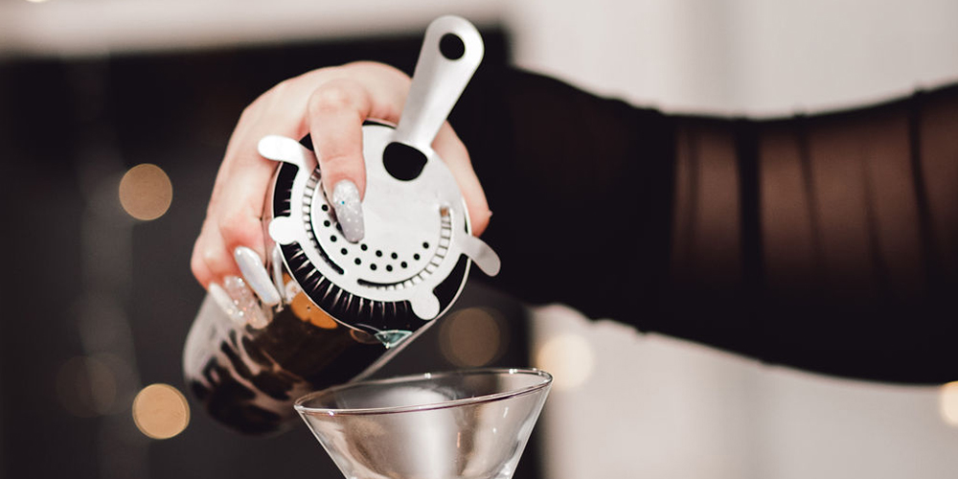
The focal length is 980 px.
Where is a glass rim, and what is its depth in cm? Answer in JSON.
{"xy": [427, 404], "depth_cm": 39.2}
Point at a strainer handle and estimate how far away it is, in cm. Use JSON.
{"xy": [439, 79], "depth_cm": 39.6}
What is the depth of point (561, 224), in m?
0.57
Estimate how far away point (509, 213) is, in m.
0.56
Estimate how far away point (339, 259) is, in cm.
37.1
